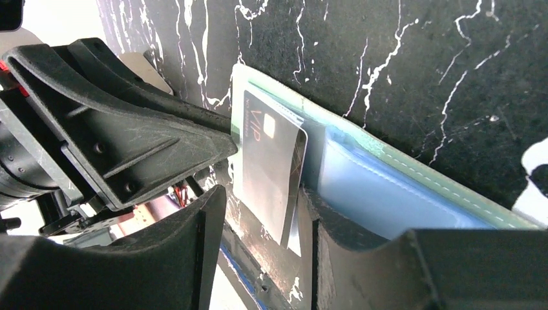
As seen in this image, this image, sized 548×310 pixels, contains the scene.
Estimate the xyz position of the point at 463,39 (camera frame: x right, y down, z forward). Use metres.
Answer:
(0.051, -0.032, 0.076)

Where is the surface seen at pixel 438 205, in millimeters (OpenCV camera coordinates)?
(53, 15, 89)

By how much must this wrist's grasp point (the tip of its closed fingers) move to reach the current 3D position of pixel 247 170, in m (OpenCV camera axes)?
(-0.010, -0.010, 0.032)

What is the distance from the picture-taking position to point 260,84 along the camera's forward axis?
0.151 meters

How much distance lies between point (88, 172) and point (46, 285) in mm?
149

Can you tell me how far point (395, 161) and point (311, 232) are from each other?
0.040 metres

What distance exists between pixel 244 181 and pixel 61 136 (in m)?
0.110

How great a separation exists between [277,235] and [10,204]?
0.636ft

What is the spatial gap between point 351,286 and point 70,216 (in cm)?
35.3

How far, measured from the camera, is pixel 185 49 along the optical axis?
0.225m

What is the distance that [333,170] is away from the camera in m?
0.121

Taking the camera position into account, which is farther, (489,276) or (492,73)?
(492,73)

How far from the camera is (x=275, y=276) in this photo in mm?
235

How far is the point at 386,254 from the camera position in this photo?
4.2cm

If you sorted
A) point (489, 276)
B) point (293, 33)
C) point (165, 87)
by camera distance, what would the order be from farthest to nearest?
point (165, 87) > point (293, 33) > point (489, 276)

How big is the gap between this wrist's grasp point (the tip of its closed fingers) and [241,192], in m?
0.054

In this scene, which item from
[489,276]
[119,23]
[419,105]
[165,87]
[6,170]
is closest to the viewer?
[489,276]

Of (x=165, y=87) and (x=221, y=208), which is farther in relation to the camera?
(x=165, y=87)

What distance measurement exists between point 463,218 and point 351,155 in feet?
0.138

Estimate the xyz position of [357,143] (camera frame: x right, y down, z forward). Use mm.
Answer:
(33, -6, 112)

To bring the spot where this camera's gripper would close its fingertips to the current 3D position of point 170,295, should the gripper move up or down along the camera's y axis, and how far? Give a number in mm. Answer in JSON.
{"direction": "down", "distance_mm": 18}

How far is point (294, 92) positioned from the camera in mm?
135

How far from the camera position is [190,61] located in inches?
8.89

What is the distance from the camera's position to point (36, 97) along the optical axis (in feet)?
0.476

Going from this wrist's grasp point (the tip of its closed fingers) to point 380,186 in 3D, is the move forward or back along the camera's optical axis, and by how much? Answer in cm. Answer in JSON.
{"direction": "back", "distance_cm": 4.6}

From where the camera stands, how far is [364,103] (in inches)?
4.26
